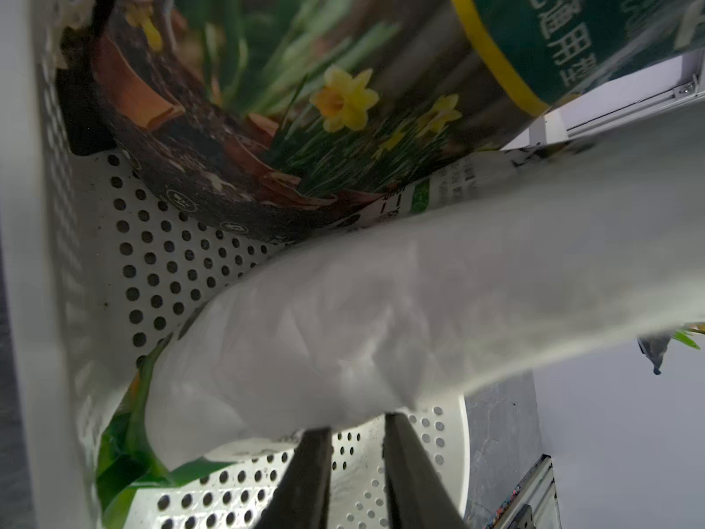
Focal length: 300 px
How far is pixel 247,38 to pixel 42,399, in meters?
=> About 0.100 meters apart.
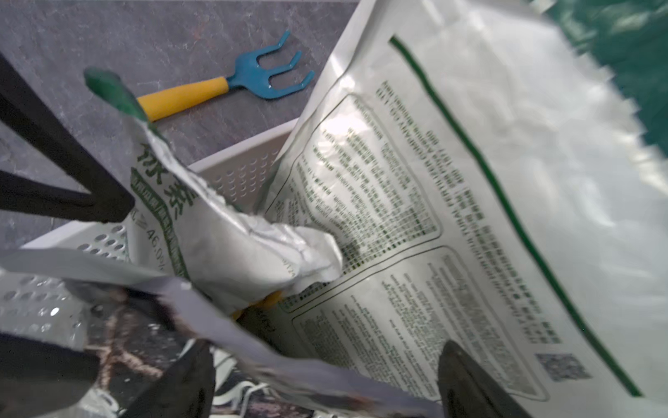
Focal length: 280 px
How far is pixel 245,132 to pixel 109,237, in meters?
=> About 0.179 meters apart.
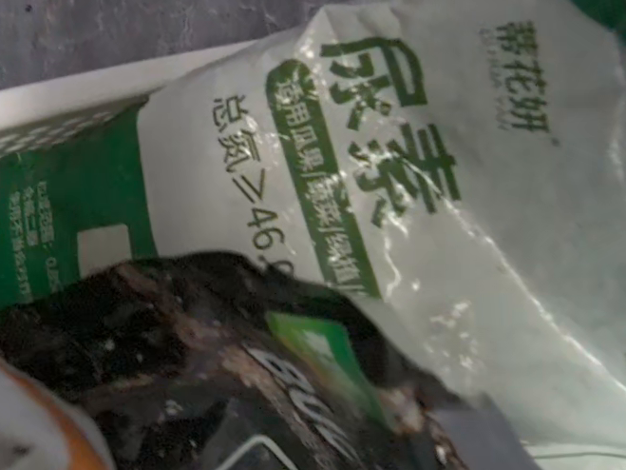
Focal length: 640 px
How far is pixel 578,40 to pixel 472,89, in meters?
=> About 0.019 meters apart.
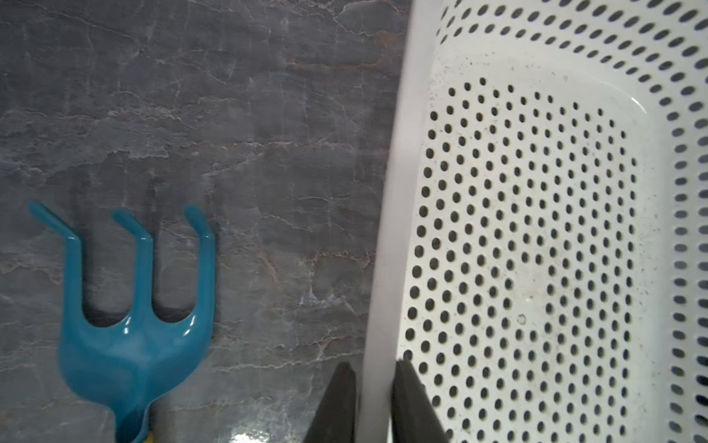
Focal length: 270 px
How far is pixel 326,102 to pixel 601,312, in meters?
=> About 0.229 meters apart.
